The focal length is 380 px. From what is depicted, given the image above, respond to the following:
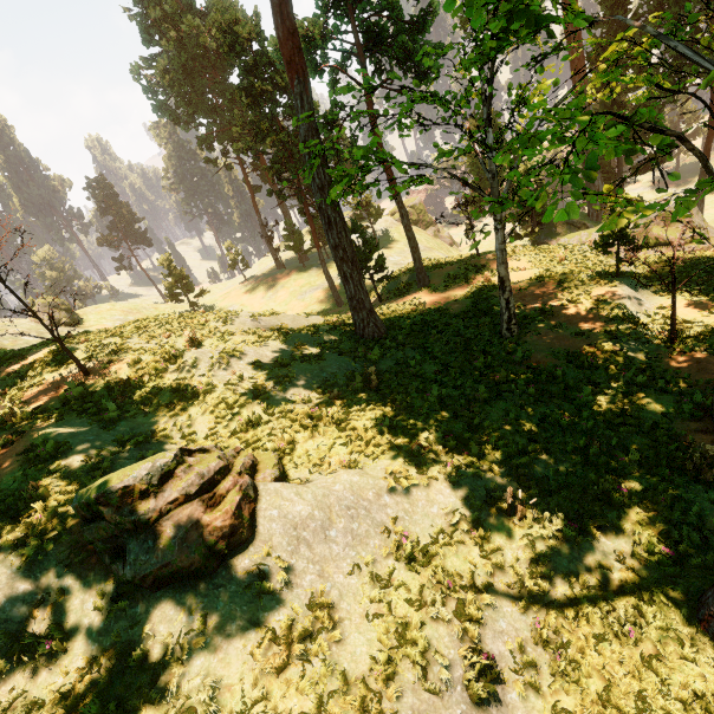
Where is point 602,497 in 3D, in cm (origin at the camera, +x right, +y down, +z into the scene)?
(497, 284, 761)

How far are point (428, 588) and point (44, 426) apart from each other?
1101cm

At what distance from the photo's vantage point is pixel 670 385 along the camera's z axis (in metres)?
10.5

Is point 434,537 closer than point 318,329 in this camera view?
Yes

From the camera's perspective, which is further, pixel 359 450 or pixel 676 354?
pixel 676 354

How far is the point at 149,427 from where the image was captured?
1057 cm

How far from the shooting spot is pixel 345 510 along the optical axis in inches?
297

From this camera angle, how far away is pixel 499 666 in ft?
19.8

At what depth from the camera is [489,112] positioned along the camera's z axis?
35.1 feet

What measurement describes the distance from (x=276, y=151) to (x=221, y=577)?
32.9 m

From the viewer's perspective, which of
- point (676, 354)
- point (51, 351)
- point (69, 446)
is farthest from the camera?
point (51, 351)

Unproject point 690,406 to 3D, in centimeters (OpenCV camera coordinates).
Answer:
(837, 124, 948)

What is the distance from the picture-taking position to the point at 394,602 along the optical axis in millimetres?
6532

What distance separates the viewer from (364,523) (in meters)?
7.50

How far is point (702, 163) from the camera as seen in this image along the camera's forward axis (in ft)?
21.2

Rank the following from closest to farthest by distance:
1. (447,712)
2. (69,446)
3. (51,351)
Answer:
(447,712)
(69,446)
(51,351)

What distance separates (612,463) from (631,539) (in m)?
1.76

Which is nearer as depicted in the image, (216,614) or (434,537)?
(216,614)

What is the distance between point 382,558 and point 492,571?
2039 mm

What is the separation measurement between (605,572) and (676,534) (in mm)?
1515

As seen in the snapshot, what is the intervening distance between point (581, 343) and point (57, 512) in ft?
50.5

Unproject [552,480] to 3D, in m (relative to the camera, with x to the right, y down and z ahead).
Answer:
(4.35, 2.75, 8.35)

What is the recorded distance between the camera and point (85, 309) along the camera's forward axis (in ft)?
151
